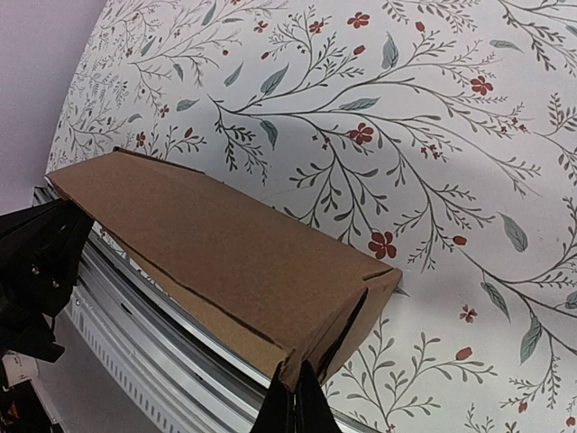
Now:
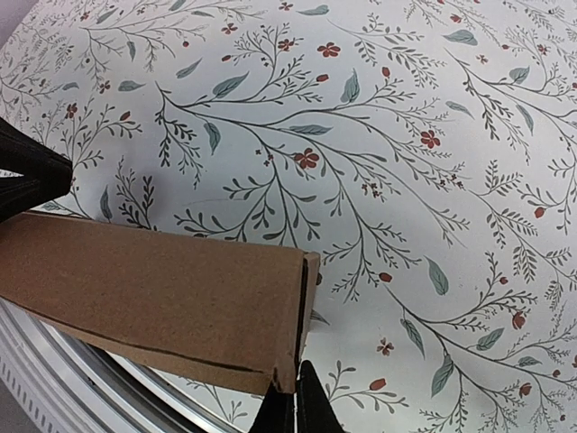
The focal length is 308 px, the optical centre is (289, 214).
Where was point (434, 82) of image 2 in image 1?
[471, 24]
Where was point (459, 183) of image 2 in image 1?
[521, 127]
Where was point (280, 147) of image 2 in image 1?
[334, 128]
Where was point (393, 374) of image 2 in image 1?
[479, 342]
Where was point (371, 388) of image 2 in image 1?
[458, 358]
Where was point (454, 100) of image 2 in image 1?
[498, 38]
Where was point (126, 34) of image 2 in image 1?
[170, 58]
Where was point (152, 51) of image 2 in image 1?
[198, 68]
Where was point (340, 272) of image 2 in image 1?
[413, 242]
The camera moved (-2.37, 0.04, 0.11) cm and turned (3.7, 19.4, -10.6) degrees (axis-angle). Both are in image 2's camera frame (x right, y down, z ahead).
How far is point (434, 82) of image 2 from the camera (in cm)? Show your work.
Match in image 1: (471, 24)
Lens distortion: too large to triangulate
Depth ≈ 20.3 cm
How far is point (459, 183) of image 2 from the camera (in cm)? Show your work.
Match in image 1: (521, 127)
Lens distortion: too large to triangulate
Depth ≈ 18.7 cm
